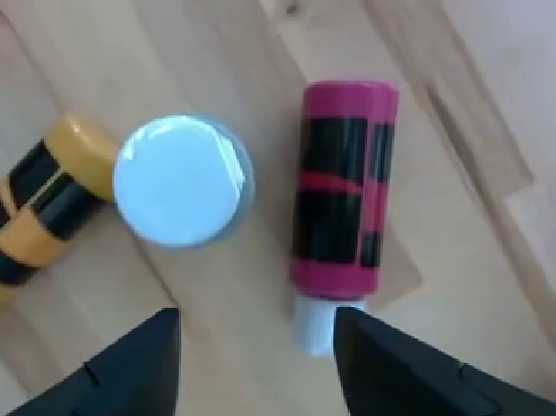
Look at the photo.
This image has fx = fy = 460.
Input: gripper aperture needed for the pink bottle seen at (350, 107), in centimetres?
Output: 3.1 cm
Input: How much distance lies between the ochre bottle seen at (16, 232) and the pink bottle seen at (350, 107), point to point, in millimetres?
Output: 125 mm
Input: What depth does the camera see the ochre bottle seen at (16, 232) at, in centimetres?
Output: 16.5 cm
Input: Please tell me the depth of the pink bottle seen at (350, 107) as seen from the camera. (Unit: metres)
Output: 0.159 m
